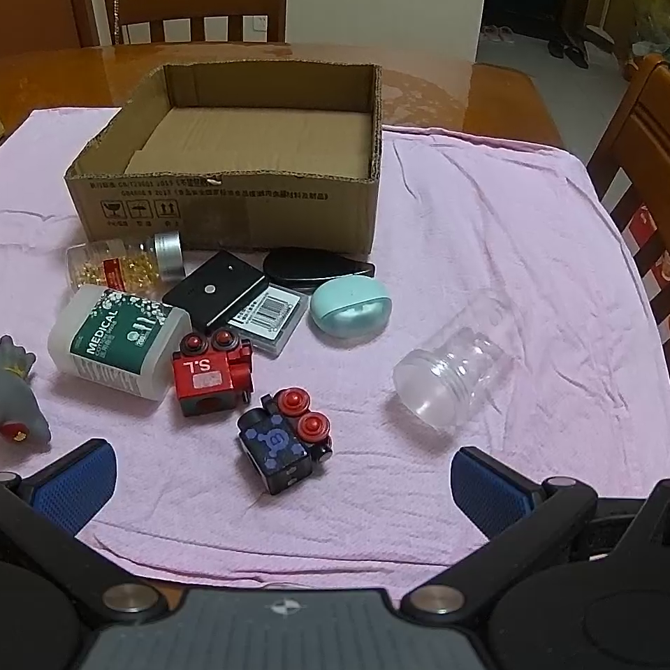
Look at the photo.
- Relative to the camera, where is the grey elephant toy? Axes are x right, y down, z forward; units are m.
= (-0.175, 0.043, 0.288)
